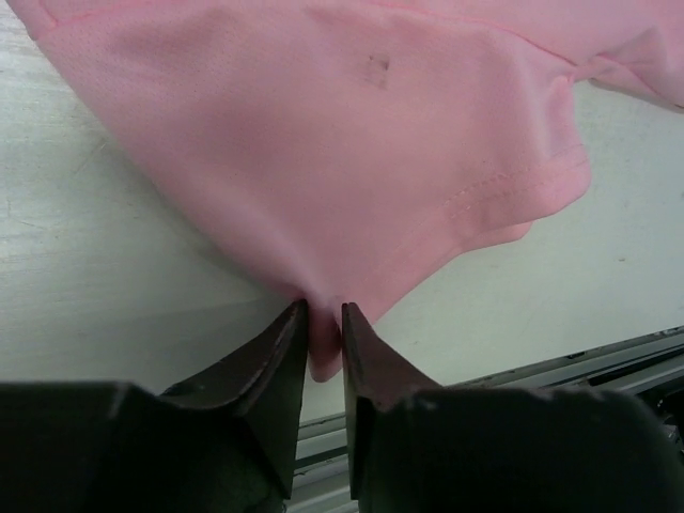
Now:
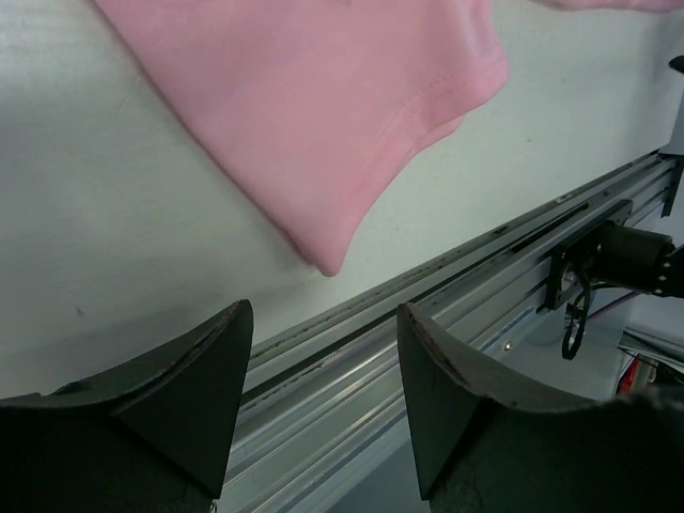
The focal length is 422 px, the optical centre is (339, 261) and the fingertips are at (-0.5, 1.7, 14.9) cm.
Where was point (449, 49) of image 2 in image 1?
[510, 145]
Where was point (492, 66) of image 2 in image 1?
[566, 171]
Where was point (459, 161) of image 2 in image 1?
[520, 272]
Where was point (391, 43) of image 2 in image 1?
[436, 130]
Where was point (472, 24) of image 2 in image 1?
[547, 120]
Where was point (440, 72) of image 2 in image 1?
[497, 169]
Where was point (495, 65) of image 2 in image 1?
[571, 171]
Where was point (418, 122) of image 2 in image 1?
[465, 220]
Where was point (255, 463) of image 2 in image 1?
out of view
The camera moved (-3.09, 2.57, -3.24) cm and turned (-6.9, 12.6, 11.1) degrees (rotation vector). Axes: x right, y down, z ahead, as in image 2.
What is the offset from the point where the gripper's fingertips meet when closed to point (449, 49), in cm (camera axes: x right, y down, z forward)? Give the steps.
In image 1: (510, 145)
Lens distortion: small
Corrected for the turn = (510, 145) rotated by (6.9, -12.6, -11.1) degrees = (385, 75)
Parallax in x = 385 - 449 = -64 px
Pixels from centre = 385 - 339 = 46 px
Depth = (focal length · move right - pixels from centre · move ahead) / parallax = (422 · (-3.09) - 46 · (-3.24)) / (-64) = (-1303.98 - (-149.04)) / (-64) = -1154.94 / (-64) = 18.0 cm
Right of the camera = (x - centre x) · depth / focal length = (449 - 339) · 18.0 / 422 = 4.7 cm
Down from the camera = (y - centre y) · depth / focal length = (49 - 261) · 18.0 / 422 = -9.0 cm
From the fingertips = (right, down, depth) - fingertips = (4.7, -9.0, 18.0) - (-0.5, 1.7, 14.9) = (5.2, -10.7, 3.1) cm
Would the fingertips close on that exact spot? no
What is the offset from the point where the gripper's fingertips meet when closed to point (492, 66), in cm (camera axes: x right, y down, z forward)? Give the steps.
In image 1: (566, 171)
Lens distortion: small
Corrected for the turn = (566, 171) rotated by (6.9, -12.6, -11.1) degrees = (439, 94)
Parallax in x = 439 - 492 = -53 px
Pixels from centre = 439 - 339 = 100 px
Depth = (focal length · move right - pixels from centre · move ahead) / parallax = (422 · (-3.09) - 100 · (-3.24)) / (-53) = (-1303.98 - (-324)) / (-53) = -979.98 / (-53) = 18.5 cm
Right of the camera = (x - centre x) · depth / focal length = (492 - 339) · 18.5 / 422 = 6.7 cm
Down from the camera = (y - centre y) · depth / focal length = (66 - 261) · 18.5 / 422 = -8.5 cm
From the fingertips = (right, down, depth) - fingertips = (6.7, -8.5, 18.5) - (-0.5, 1.7, 14.9) = (7.2, -10.2, 3.6) cm
Would the fingertips close on that exact spot? no
